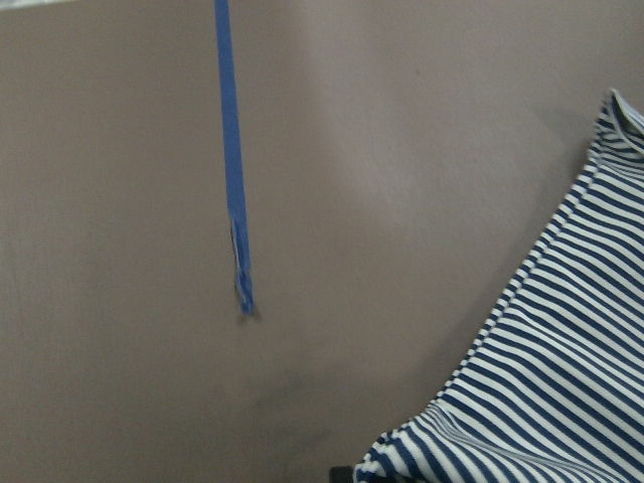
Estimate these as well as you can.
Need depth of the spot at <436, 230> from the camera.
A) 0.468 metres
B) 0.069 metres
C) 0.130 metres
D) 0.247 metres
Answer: D) 0.247 metres
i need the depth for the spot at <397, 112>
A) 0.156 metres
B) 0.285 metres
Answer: B) 0.285 metres
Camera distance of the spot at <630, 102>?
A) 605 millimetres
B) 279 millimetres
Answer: B) 279 millimetres
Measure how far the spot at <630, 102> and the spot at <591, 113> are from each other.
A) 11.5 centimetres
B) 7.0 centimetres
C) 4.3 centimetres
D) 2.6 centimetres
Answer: D) 2.6 centimetres
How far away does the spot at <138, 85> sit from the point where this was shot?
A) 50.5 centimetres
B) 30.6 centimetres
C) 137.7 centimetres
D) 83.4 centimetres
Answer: B) 30.6 centimetres
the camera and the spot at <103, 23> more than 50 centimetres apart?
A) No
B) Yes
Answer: A) No
